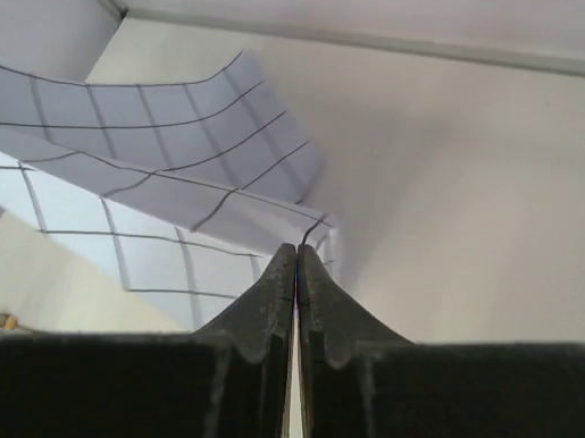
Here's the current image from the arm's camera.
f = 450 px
Q: So which is further, the spot at (365,102) or the spot at (17,43)?
A: the spot at (365,102)
B: the spot at (17,43)
A: B
Q: Measure how far the spot at (17,43) and the spot at (92,7) are from each other.
A: 18 centimeters
B: 38 centimeters
C: 13 centimeters
D: 26 centimeters
A: A
Q: From the camera, how far is the spot at (417,154)?
A: 60 centimeters
B: 15 centimeters
C: 8 centimeters
D: 30 centimeters
A: A
